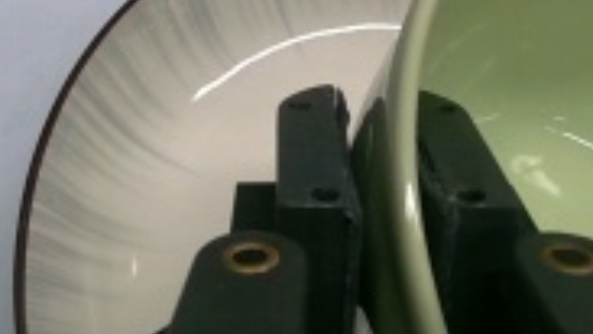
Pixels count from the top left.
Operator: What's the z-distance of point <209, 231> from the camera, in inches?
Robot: 6.2 in
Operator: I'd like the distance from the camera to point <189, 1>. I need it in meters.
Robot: 0.159 m
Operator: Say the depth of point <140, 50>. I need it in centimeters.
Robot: 15.0 cm
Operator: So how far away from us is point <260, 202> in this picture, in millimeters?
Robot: 86 mm
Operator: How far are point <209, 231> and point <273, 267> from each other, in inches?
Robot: 3.5 in
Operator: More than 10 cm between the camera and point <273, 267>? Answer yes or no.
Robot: No
